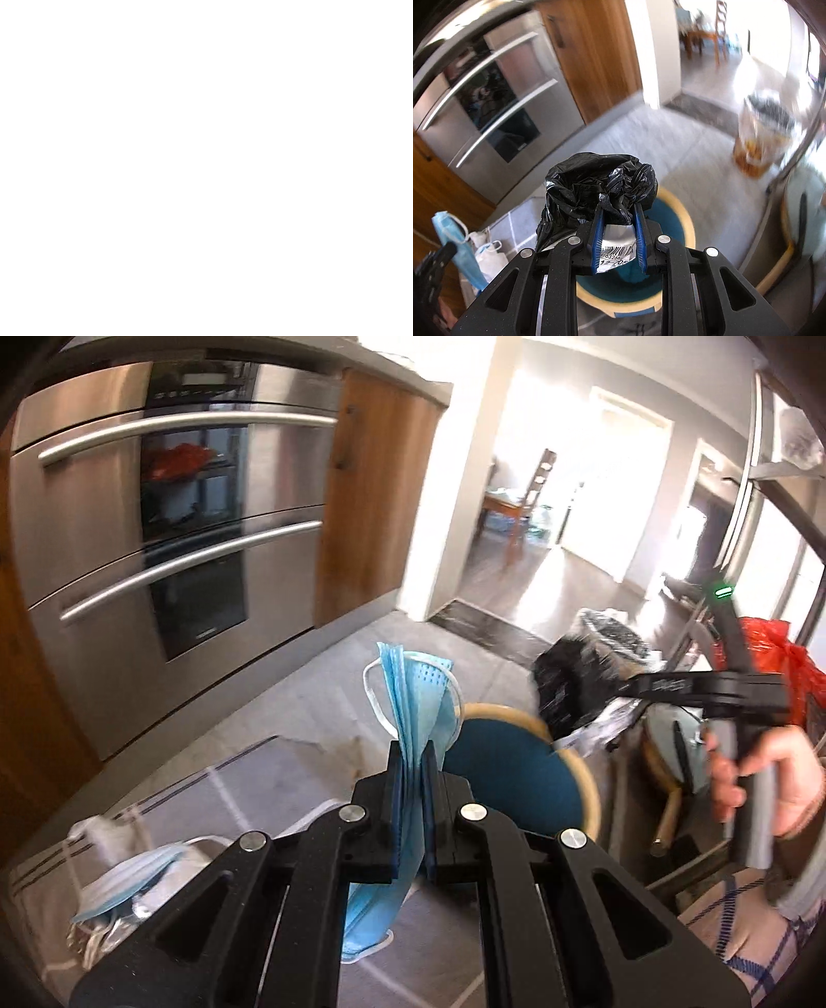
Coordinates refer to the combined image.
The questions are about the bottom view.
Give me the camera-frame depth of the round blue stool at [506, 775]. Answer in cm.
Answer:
47.9 centimeters.
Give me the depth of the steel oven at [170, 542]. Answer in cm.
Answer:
34.2 centimeters.
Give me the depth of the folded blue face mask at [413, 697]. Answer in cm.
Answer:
13.2 centimeters.
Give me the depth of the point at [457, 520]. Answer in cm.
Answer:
94.7 centimeters.
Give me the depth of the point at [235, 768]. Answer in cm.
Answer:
32.0 centimeters.
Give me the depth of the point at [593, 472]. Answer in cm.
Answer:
256.6 centimeters.
